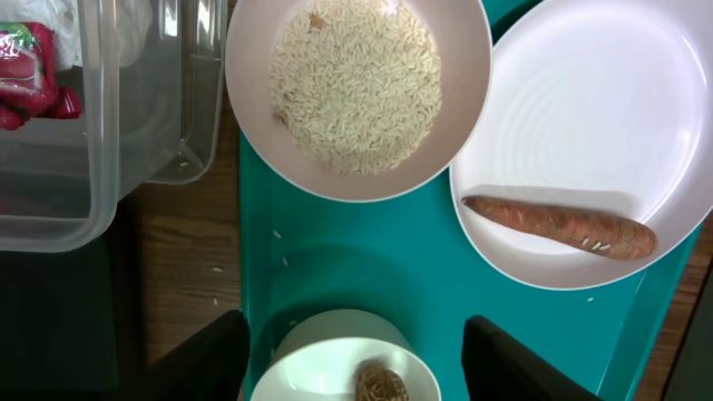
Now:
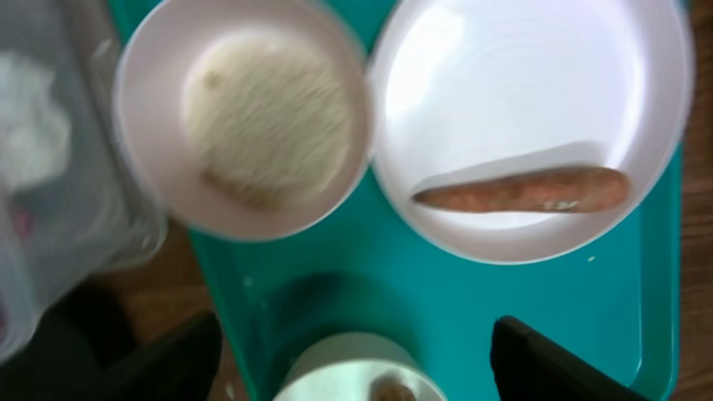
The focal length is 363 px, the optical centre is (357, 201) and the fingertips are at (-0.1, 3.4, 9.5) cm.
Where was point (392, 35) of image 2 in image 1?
[512, 33]
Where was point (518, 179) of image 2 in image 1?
[564, 211]
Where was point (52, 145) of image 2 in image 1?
[135, 31]
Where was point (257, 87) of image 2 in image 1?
[360, 44]
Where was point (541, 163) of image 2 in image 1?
[585, 202]
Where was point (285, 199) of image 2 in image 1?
[355, 165]
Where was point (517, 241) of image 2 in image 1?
[540, 266]
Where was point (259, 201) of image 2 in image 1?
[328, 157]
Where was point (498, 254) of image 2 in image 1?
[521, 273]
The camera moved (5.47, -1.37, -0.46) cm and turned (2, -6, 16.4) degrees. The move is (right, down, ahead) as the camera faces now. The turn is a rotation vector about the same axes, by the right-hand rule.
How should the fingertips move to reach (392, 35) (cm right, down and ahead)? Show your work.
In image 1: (512, 33)
Lens distortion: small
With the camera's turn undone = (512, 33) rotated by (-2, 6, -16.4) degrees = (501, -2)
Disparity in x = 501 − 392 = 109 px
Pixels from centre = 501 − 357 = 144 px
Depth = (focal length × move right − pixels from centre × move ahead) ÷ disparity = (363 × 5.47 − 144 × (-0.46)) ÷ 109 = (1985.61 − (-66.24)) ÷ 109 = 2051.85 ÷ 109 = 18.8 cm
Right of the camera = (x − centre x) × depth ÷ focal length = (392 − 357) × 18.8 ÷ 363 = 1.8 cm
Down from the camera = (y − centre y) × depth ÷ focal length = (35 − 201) × 18.8 ÷ 363 = -8.6 cm
From the fingertips = (right, down, depth) − fingertips = (1.8, -8.6, 18.8) − (-0.1, 3.4, 9.5) = (1.9, -12.0, 9.3) cm
Between the fingers? no
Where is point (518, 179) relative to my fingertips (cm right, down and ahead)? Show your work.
In image 1: (564, 211)
Lens distortion: small
With the camera's turn undone = (564, 211) rotated by (-2, 6, -16.4) degrees = (613, 156)
Disparity in x = 613 − 518 = 95 px
Pixels from centre = 613 − 357 = 256 px
Depth = (focal length × move right − pixels from centre × move ahead) ÷ disparity = (363 × 5.47 − 256 × (-0.46)) ÷ 95 = (1985.61 − (-117.76)) ÷ 95 = 2103.37 ÷ 95 = 22.1 cm
Right of the camera = (x − centre x) × depth ÷ focal length = (518 − 357) × 22.1 ÷ 363 = 9.8 cm
Down from the camera = (y − centre y) × depth ÷ focal length = (179 − 201) × 22.1 ÷ 363 = -1.3 cm
From the fingertips = (right, down, depth) − fingertips = (9.8, -1.3, 22.1) − (-0.1, 3.4, 9.5) = (9.9, -4.7, 12.6) cm
Between the fingers? no
